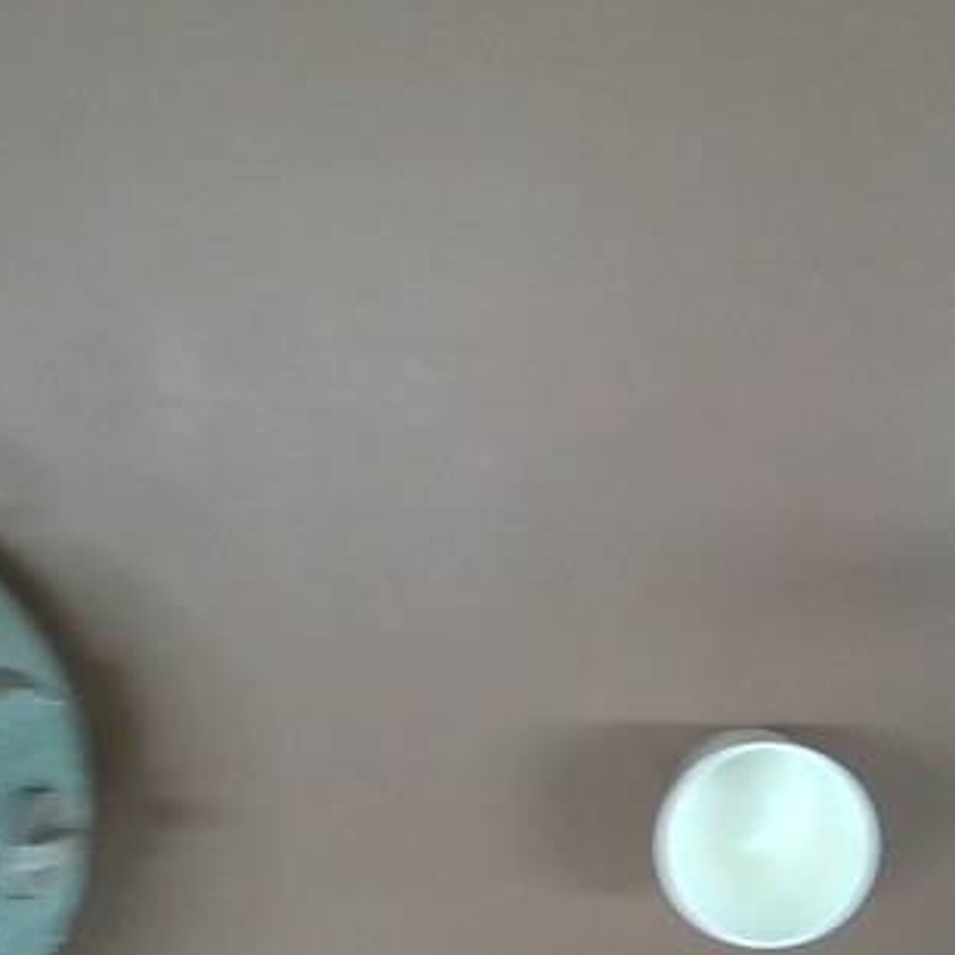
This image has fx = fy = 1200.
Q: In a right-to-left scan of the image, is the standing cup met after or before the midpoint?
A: before
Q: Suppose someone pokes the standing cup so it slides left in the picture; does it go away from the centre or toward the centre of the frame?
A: toward the centre
